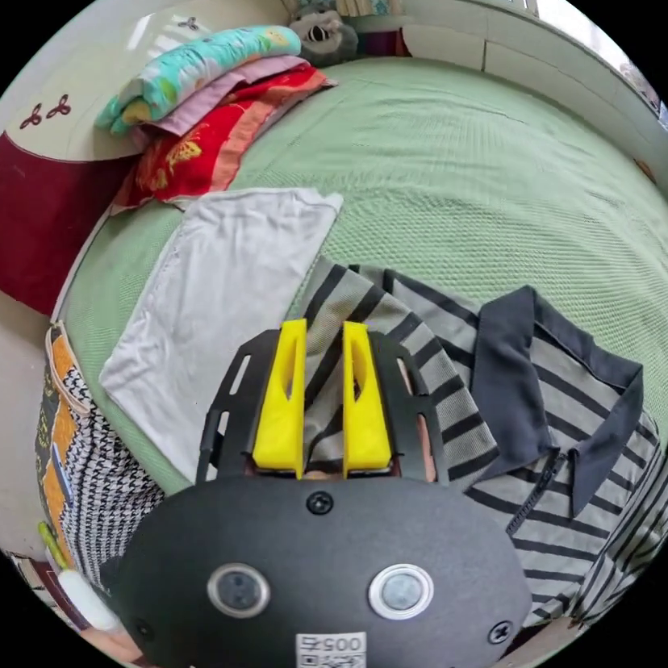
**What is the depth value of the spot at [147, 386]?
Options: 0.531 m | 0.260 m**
0.260 m

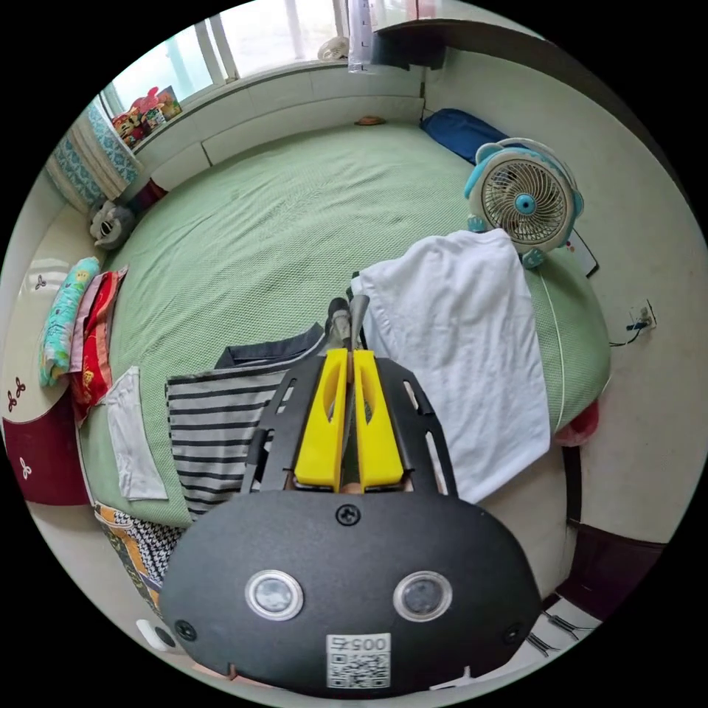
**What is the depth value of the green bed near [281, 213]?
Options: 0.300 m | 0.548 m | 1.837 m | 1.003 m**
0.548 m

